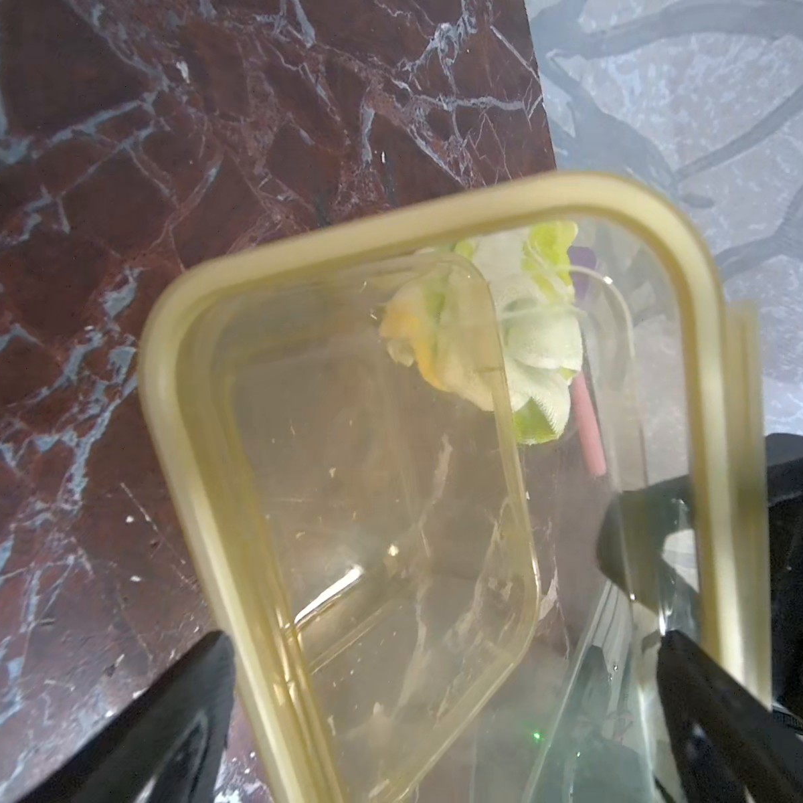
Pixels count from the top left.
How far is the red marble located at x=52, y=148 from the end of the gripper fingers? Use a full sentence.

The gap between the jaw tips and the red marble located at x=52, y=148 is about 0.174 meters.

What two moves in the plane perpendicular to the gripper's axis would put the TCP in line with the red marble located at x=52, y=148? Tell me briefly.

Move 0.119 meters left and 0.090 meters up.

